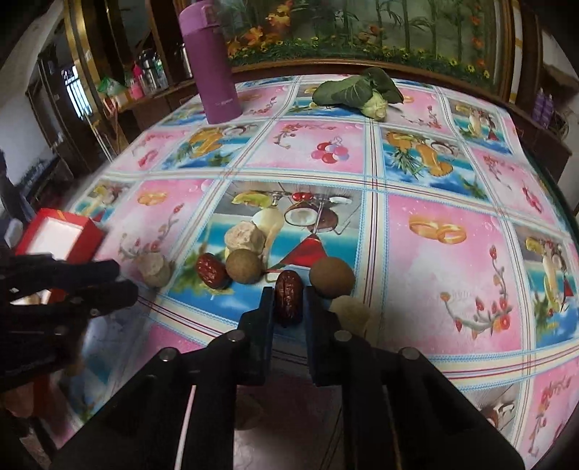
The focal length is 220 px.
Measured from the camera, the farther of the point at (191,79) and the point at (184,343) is the point at (191,79).
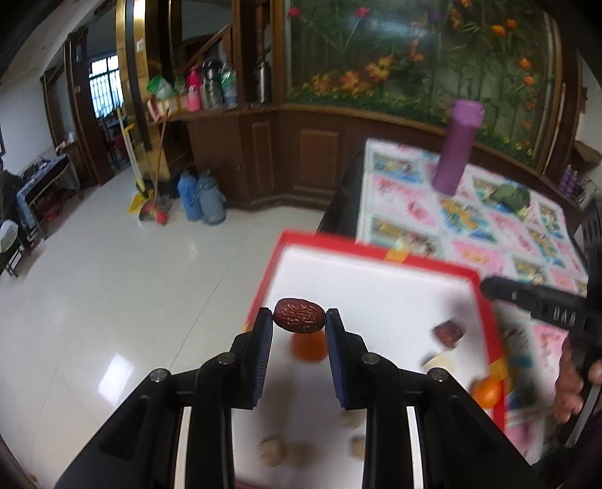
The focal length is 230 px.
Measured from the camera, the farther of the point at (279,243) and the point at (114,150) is the point at (114,150).
